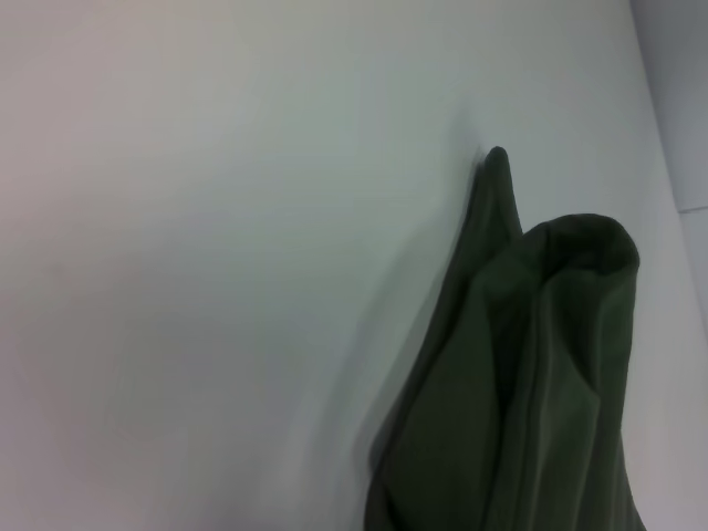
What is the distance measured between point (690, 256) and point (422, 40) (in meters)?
0.871

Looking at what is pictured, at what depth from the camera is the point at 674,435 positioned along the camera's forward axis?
2.210ft

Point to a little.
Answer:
(553, 333)

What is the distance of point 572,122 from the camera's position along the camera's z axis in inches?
18.73

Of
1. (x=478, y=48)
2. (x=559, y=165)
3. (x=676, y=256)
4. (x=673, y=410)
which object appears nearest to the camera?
(x=478, y=48)

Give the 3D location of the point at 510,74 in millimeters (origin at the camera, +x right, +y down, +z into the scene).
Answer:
(87, -104, 361)

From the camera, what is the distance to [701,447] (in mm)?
855

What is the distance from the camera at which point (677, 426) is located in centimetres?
70.4

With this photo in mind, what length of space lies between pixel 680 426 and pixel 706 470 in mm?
173

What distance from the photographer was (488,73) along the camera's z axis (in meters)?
0.331

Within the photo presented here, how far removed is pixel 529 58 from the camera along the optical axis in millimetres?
399

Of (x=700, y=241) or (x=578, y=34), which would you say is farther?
(x=700, y=241)

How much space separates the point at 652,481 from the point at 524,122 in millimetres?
338

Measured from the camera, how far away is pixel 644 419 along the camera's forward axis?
55.3cm

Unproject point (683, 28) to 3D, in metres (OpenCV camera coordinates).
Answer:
(0.399, -0.286, 0.805)

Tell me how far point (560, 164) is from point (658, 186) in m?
0.468

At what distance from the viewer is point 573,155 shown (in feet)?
1.527

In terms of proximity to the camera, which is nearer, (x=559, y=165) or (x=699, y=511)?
(x=559, y=165)
